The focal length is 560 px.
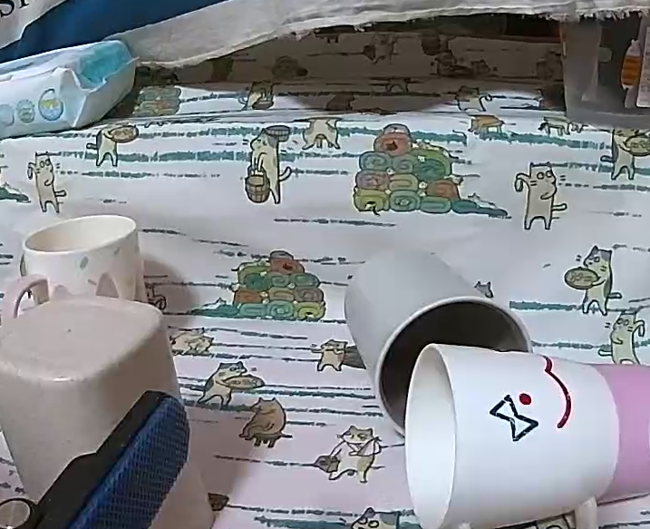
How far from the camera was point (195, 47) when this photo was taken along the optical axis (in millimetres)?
442

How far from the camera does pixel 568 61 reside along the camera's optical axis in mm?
359

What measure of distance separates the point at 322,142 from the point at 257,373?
6.40 inches

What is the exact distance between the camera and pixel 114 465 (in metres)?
0.09

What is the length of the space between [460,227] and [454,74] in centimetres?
18.5

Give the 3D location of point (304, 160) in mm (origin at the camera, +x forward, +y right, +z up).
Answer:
(386, -15, 72)

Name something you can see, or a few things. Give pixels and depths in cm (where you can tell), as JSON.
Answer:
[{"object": "white-and-pink face mug", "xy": [522, 437], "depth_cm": 18.1}, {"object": "steel cup", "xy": [431, 319]}]

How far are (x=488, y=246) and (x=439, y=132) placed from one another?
0.297 ft

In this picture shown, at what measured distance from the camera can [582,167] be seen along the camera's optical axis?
363 mm

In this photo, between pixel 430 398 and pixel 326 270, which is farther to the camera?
pixel 326 270

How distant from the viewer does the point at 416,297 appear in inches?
10.59

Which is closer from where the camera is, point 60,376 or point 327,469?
point 60,376

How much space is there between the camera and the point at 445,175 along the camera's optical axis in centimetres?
37.9

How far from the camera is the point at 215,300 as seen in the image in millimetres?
444

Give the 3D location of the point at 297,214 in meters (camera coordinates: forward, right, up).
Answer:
(0.397, -0.020, 0.035)

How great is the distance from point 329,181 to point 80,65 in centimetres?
23.6

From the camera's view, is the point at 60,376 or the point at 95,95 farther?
the point at 95,95

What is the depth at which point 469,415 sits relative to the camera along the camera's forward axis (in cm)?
18.3
